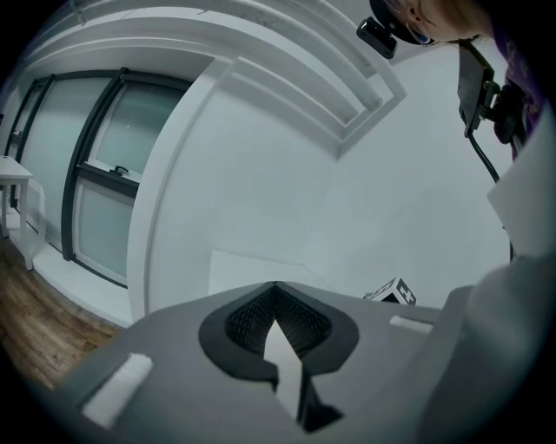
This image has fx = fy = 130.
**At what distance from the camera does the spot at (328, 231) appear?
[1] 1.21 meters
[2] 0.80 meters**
2

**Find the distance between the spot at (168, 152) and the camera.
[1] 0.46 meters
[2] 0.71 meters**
1

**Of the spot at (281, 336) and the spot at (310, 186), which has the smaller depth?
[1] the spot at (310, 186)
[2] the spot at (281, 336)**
2

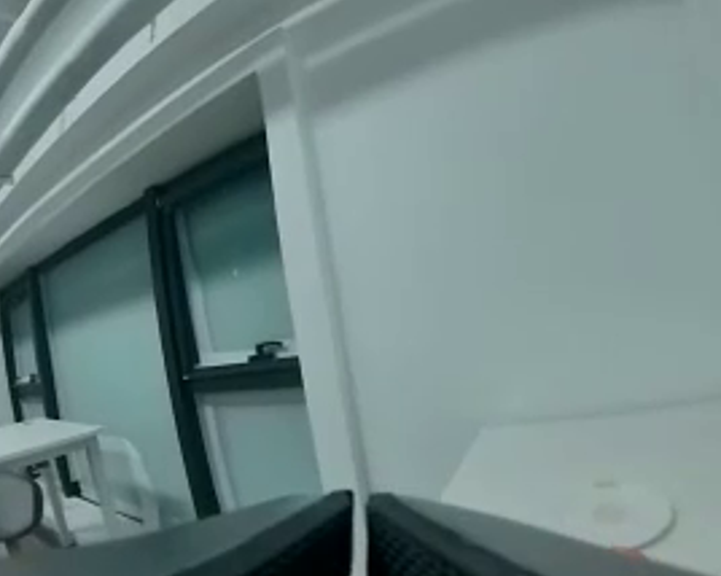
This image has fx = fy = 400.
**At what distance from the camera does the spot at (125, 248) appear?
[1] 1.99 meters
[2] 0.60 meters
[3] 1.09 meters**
1

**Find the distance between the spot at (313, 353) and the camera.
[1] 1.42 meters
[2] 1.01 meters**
2

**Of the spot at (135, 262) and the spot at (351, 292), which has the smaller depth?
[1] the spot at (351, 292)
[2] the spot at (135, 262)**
1

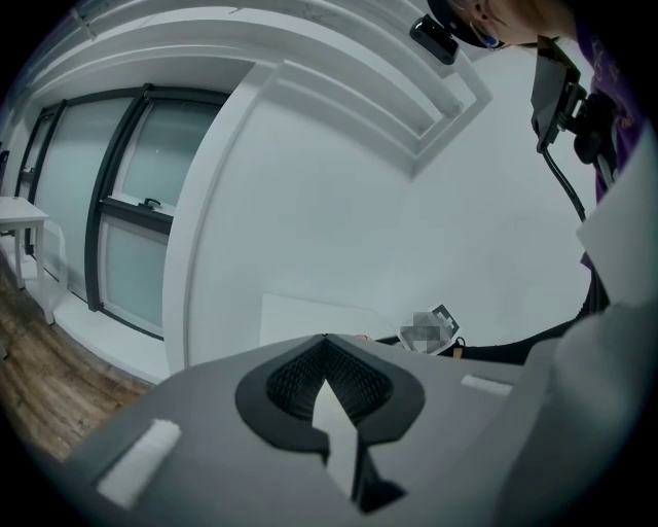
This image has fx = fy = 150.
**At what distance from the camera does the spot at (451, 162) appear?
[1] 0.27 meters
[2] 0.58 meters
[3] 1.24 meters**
2

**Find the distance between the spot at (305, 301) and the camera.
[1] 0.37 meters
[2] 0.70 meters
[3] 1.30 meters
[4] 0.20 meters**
2

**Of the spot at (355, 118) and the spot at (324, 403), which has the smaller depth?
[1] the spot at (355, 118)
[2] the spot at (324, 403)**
2

